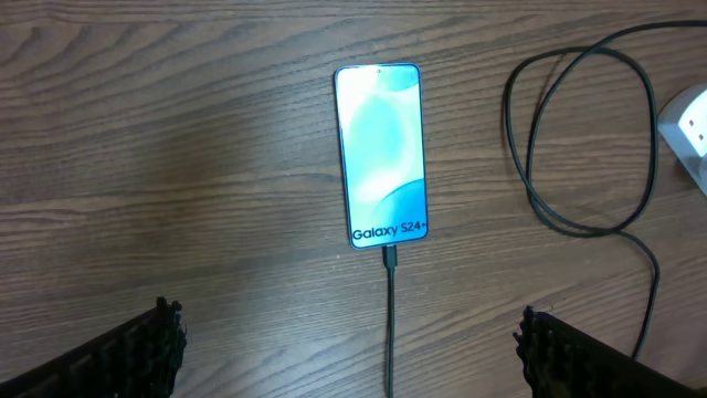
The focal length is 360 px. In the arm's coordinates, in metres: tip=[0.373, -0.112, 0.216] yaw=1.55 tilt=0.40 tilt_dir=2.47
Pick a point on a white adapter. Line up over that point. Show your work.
White adapter: pixel (683, 115)
Going straight down, the gripper lands at: (288, 202)
Error right in the image ≈ 0.396 m
Error up in the image ≈ 0.084 m
Image right, in the arm's axes = (cos(yaw), sin(yaw)) = (cos(1.55), sin(1.55)) = (0.021, 1.000)
Image up, in the arm's axes = (-sin(yaw), cos(yaw)) = (-1.000, 0.021)
Move = error right · image right + error up · image up = 0.396 · (0.021, 1.000) + 0.084 · (-1.000, 0.021) = (-0.076, 0.398) m
Goal = tip + move = (0.373, -0.112) + (-0.076, 0.398) = (0.297, 0.286) m
Length of the move = √((-0.076)² + 0.398²) = 0.405 m
Lined up before the move (within 0.02 m)? 0.405 ≥ 0.02, so no
